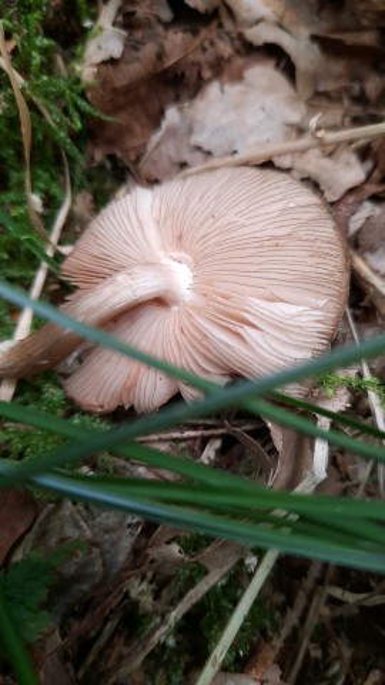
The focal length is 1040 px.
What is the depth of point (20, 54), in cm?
24.6
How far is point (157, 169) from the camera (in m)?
0.27
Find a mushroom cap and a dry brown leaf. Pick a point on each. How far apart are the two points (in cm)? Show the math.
Mushroom cap: pixel (223, 276), depth ≈ 22.9 cm
Dry brown leaf: pixel (223, 122), depth ≈ 26.3 cm
Gap across the image ≈ 4.1 cm
Depth gap = 26.3 − 22.9 = 3.4 cm
Distance = √(gap across the image² + depth gap²) = √(4.1² + 3.4²) = 5.3 cm
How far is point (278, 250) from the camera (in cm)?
22.5
